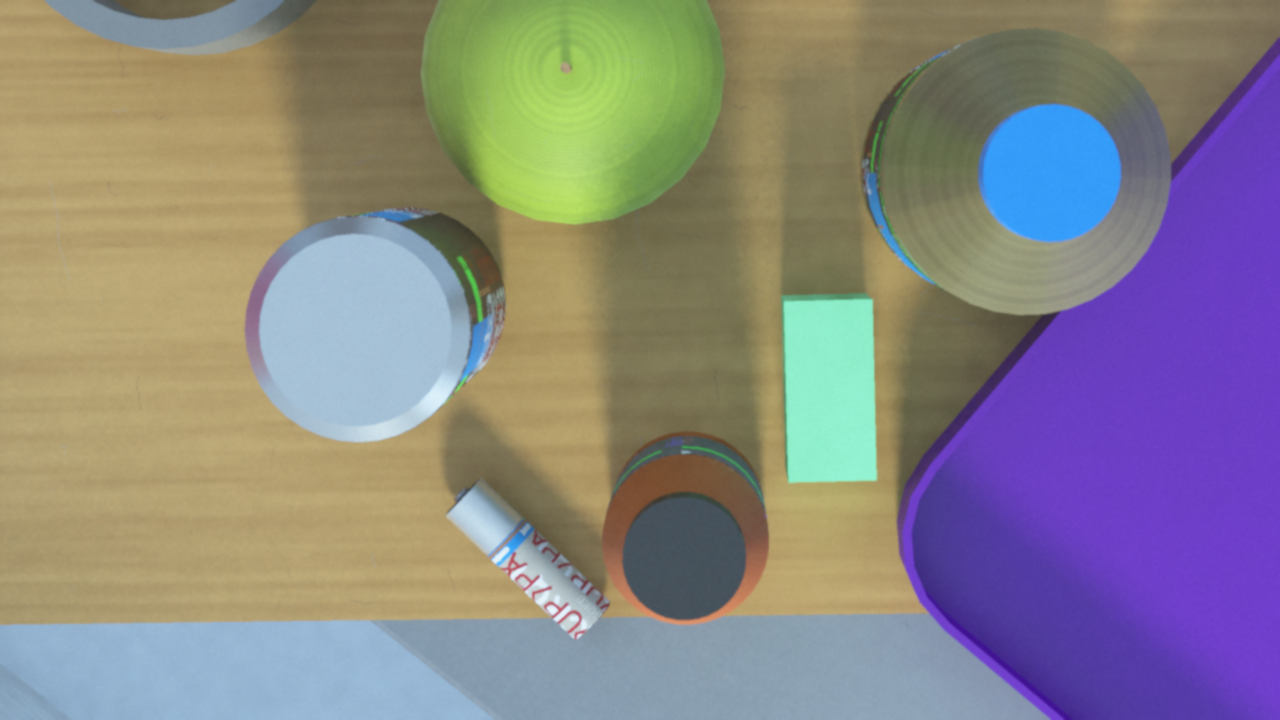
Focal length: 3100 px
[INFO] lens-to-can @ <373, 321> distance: 0.721 m
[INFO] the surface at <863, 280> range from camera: 0.852 m
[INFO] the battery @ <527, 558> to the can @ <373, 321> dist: 0.142 m
